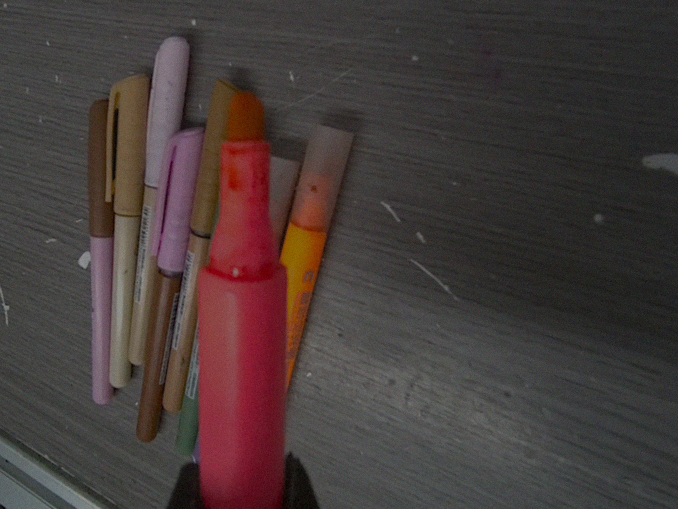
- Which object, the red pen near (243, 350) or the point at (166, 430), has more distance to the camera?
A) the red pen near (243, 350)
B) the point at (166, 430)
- B
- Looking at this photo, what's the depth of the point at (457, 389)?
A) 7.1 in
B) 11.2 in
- A
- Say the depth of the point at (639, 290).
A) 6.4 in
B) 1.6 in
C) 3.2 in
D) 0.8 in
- A
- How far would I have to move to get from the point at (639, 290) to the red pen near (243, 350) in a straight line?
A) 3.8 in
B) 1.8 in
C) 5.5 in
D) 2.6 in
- C
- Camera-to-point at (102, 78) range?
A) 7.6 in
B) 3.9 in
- A
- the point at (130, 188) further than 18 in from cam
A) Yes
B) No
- B
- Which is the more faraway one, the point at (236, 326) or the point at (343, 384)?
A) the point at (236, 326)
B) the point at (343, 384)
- B
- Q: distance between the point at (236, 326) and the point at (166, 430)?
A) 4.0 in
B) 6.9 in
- B
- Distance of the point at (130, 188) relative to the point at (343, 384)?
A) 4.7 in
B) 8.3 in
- A
